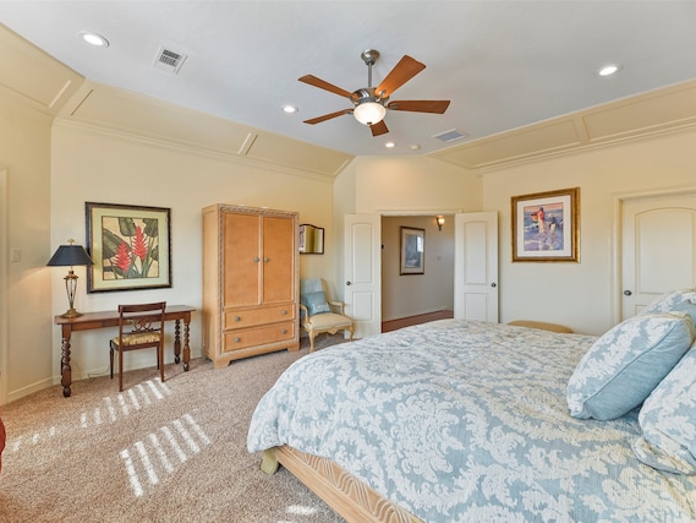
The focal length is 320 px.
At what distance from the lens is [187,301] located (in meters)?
3.90

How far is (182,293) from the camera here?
3.86 metres

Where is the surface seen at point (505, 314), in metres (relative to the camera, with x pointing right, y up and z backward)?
(2.29, -0.77, -4.79)

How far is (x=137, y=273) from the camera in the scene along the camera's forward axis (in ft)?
11.5

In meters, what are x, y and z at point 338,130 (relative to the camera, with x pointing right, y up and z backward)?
(-0.13, 1.60, -3.95)

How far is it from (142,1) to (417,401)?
8.92 feet

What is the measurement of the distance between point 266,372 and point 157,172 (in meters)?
2.62

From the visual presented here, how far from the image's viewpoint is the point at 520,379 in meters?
1.52

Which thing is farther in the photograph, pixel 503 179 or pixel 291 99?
pixel 503 179

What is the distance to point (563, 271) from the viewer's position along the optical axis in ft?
14.1

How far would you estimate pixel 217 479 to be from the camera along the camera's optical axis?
5.97 feet

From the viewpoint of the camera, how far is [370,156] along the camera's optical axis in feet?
16.3

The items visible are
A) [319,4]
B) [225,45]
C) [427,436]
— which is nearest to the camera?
[427,436]

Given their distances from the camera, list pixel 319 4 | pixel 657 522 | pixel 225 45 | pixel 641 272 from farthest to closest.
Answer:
pixel 641 272, pixel 225 45, pixel 319 4, pixel 657 522

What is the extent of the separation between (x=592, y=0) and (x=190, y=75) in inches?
115

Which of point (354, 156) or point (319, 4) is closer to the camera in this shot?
point (319, 4)

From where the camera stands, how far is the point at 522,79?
9.36ft

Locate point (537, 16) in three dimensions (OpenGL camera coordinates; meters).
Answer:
(1.21, 1.57, -2.12)

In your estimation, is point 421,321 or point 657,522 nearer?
point 657,522

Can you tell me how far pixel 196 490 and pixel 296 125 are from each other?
354cm

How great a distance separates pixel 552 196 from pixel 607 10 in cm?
264

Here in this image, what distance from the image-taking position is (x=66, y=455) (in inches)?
78.6

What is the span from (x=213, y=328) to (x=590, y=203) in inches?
189
